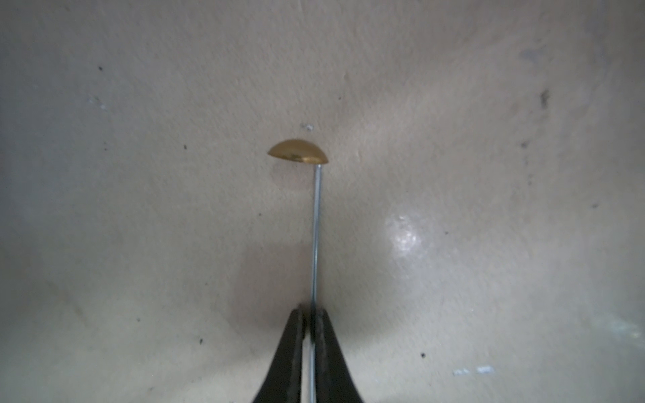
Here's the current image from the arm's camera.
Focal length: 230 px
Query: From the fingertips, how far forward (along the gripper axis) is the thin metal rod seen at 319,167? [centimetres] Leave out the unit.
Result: 1.4
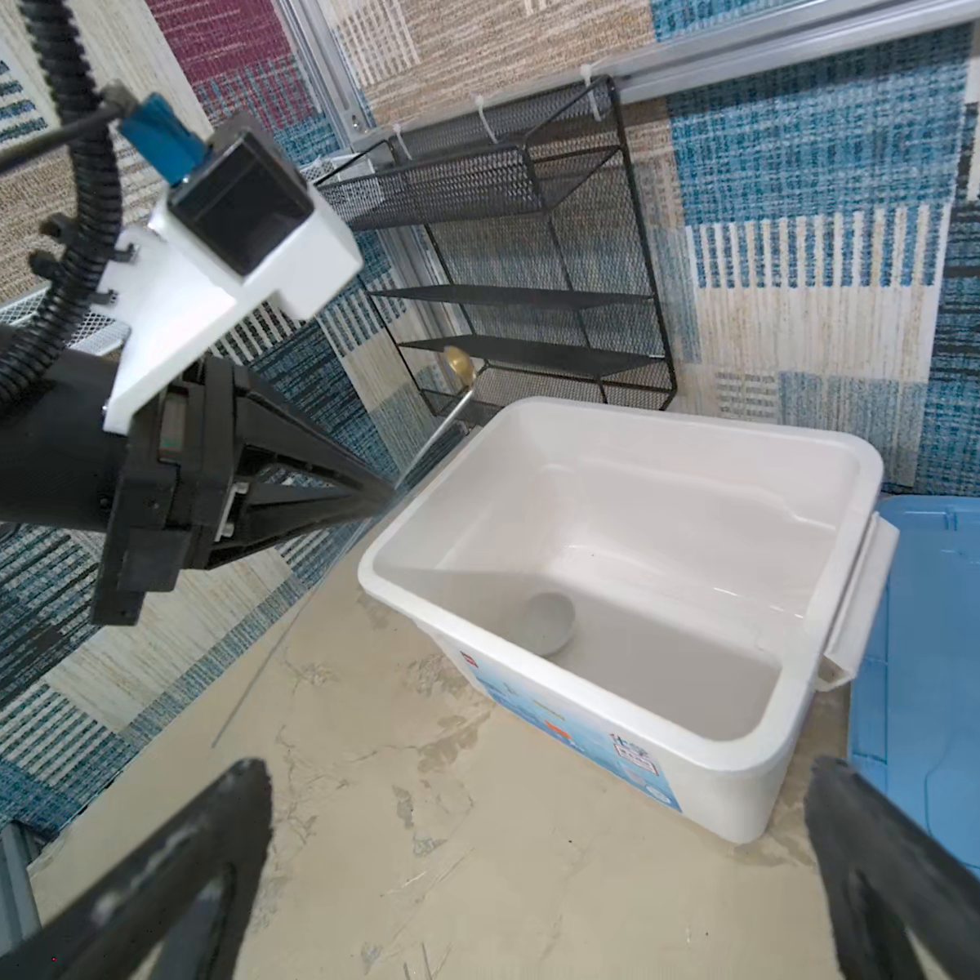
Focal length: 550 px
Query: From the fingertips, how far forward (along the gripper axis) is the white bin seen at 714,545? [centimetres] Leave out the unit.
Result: 35.4
